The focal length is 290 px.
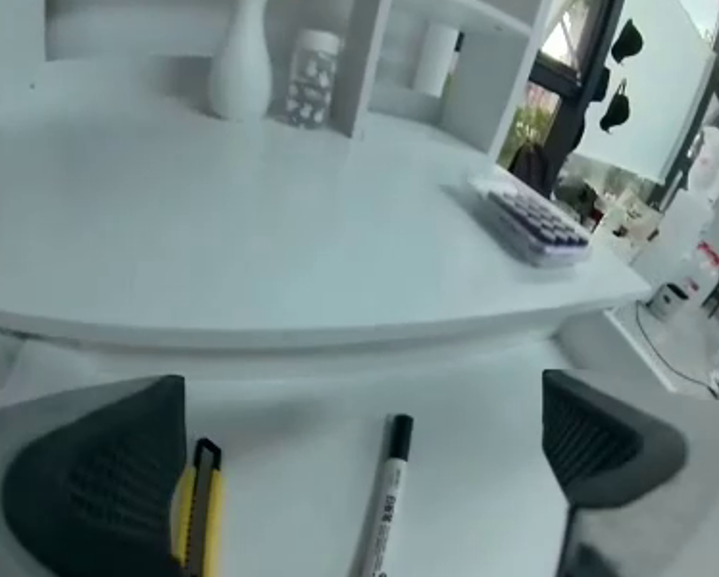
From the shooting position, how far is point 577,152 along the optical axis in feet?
4.343

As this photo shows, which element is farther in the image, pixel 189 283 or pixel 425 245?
pixel 425 245

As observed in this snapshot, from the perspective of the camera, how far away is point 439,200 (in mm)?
298

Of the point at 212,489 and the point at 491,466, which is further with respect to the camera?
the point at 491,466

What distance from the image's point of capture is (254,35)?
1.019ft

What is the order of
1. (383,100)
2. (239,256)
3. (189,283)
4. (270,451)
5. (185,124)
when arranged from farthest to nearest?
(383,100)
(185,124)
(270,451)
(239,256)
(189,283)

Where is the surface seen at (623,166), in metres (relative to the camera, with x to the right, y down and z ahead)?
(1.893, -0.800, 1.489)

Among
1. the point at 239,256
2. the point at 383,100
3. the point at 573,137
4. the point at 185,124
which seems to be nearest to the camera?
the point at 239,256

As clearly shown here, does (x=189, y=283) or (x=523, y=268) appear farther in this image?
(x=523, y=268)

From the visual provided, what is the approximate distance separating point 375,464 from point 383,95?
0.674 metres

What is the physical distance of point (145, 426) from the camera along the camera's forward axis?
7.7 centimetres

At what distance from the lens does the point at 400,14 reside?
1.653 ft

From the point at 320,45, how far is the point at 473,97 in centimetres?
34.9

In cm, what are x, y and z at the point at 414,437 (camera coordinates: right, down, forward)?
(4.7, 13.3, 24.6)

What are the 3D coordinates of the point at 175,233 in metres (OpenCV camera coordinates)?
(-0.125, -0.034, 0.178)

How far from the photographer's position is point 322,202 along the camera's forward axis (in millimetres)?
246

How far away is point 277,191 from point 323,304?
138mm

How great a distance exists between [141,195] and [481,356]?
1.224 ft

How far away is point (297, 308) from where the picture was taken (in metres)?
0.156

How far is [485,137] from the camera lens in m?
0.482

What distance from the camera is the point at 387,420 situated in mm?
253

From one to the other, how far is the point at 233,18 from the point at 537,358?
62.5 centimetres

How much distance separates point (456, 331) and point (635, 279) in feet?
0.910
